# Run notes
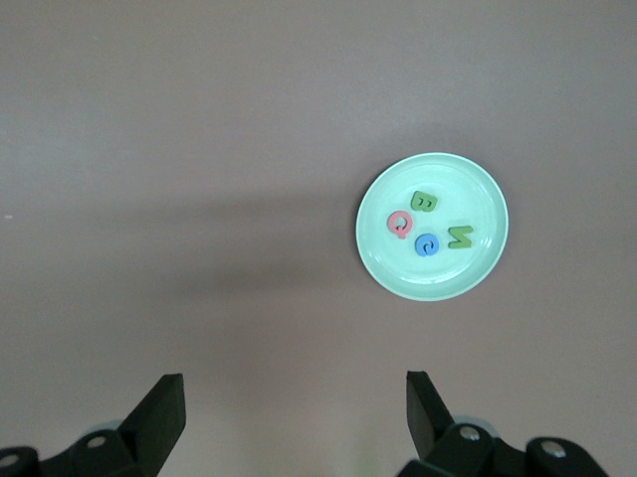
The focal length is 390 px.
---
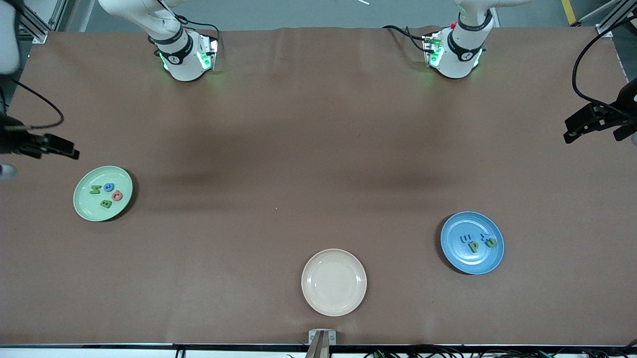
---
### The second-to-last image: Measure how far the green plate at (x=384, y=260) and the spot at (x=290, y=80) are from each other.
around 10.6in

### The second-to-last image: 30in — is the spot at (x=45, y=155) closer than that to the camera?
yes

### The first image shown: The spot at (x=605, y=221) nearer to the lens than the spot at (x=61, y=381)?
yes

